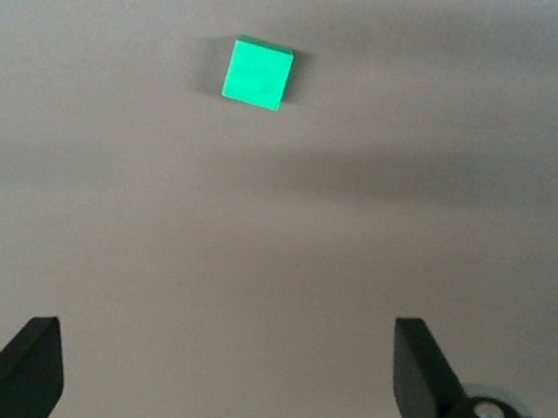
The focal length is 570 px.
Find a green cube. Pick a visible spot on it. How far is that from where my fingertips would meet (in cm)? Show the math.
Where the fingertips would meet: pixel (228, 354), depth ≈ 16.4 cm
Green cube: pixel (257, 72), depth ≈ 35.2 cm
Ahead = object depth - fingertip depth = 35.2 - 16.4 = 18.8 cm
Right of the fingertips ≈ 0.6 cm
Down from the fingertips ≈ -10.5 cm
Distance = sqrt(ahead^2 + right^2 + down^2) = sqrt(18.8^2 + 0.6^2 + (-10.5)^2) = 21.5 cm
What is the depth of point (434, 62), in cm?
36.6
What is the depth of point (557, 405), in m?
0.430
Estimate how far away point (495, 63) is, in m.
0.363
